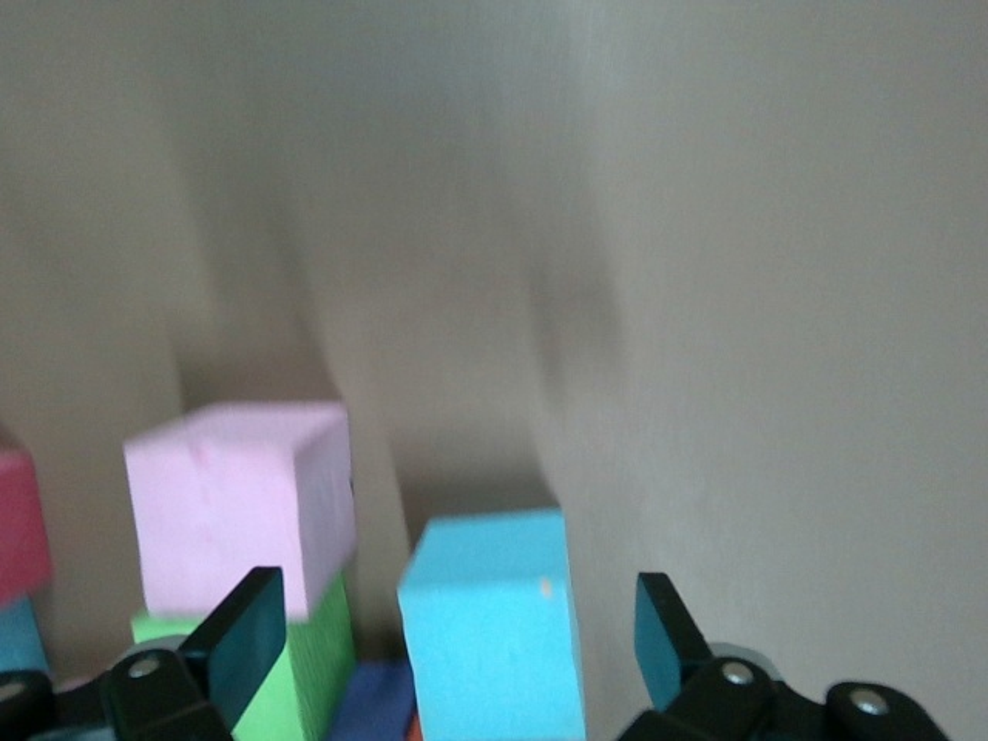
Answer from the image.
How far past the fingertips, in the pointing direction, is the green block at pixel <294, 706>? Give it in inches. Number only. 1.6
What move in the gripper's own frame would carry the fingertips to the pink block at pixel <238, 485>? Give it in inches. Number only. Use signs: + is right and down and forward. (-3.0, -0.9, +1.4)
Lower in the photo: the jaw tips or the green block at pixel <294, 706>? the green block at pixel <294, 706>
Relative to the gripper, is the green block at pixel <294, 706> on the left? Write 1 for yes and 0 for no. 1
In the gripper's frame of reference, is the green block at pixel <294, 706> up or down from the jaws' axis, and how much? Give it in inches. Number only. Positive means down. +2.3
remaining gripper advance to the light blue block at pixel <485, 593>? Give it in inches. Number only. 1.3
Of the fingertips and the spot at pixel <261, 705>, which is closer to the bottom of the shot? the spot at pixel <261, 705>
